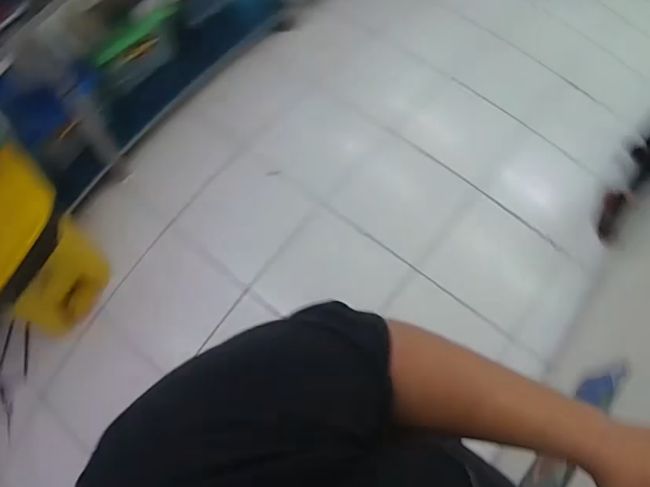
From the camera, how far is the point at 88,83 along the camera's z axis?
1.375 meters

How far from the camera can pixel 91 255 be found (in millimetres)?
1479

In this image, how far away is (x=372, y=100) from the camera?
1774 millimetres

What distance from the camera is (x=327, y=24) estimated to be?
1895 mm

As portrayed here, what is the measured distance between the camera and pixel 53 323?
4.591 ft

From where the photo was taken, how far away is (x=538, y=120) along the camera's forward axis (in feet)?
5.677

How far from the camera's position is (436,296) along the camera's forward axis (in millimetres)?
1418

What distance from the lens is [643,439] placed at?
0.259 metres

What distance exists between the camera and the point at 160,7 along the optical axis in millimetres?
1467
